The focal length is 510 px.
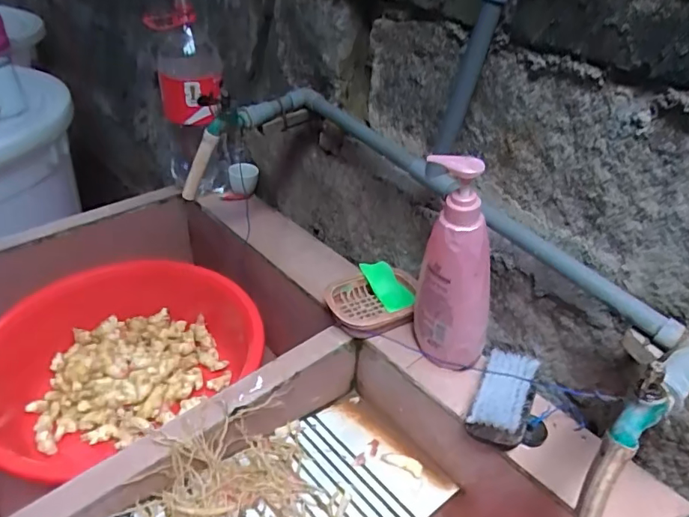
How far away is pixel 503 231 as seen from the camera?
0.542 m

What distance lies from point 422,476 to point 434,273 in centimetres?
26.9

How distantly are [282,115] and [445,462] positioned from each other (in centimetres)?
51.5

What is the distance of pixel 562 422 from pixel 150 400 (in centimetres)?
59.4

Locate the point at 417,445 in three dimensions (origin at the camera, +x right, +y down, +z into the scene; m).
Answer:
(0.097, 0.247, 0.670)

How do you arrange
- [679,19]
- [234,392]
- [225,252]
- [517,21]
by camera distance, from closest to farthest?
[679,19]
[517,21]
[234,392]
[225,252]

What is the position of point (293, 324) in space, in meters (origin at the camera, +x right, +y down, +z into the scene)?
(-0.081, 0.105, 0.810)

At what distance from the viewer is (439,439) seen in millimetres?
633

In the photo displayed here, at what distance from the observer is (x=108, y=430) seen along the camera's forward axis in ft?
2.539

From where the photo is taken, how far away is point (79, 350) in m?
0.864

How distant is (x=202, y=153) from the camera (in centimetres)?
68.5

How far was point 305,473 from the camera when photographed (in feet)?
1.993

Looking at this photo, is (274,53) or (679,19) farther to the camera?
(274,53)

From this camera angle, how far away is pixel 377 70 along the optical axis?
684 mm

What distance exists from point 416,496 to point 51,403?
0.585m

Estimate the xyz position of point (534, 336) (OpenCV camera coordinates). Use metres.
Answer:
(0.228, 0.094, 0.607)

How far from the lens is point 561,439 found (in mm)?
568

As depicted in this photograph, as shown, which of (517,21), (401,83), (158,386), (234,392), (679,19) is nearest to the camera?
(679,19)

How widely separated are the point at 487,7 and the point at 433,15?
0.115m

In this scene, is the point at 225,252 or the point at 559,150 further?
the point at 225,252

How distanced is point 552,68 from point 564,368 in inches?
13.20

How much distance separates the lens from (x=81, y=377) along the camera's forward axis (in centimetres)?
80.4

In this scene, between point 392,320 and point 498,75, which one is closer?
point 498,75
